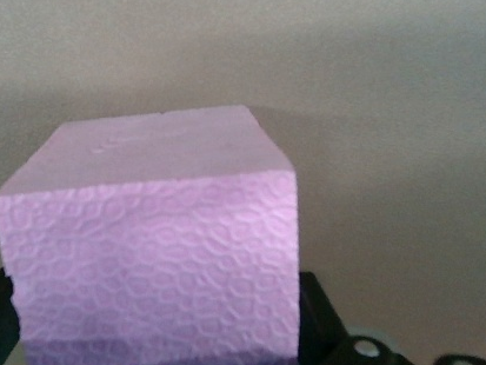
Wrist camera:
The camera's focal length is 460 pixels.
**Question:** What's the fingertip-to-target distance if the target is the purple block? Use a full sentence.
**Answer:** The gap from the gripper tips to the purple block is around 8.5 centimetres.

